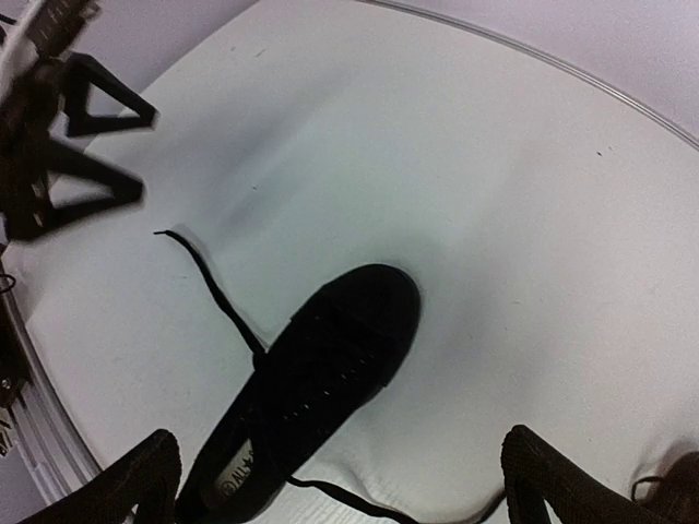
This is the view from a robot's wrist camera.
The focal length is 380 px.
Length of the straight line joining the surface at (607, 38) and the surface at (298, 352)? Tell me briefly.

Looks like 52.3cm.

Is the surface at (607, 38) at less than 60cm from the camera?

yes

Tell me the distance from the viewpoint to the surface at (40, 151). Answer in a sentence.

Its depth is about 13.6cm.

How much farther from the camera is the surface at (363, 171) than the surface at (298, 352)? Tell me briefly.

10.2cm behind.

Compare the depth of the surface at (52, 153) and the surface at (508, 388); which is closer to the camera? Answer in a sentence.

The surface at (52, 153) is in front.

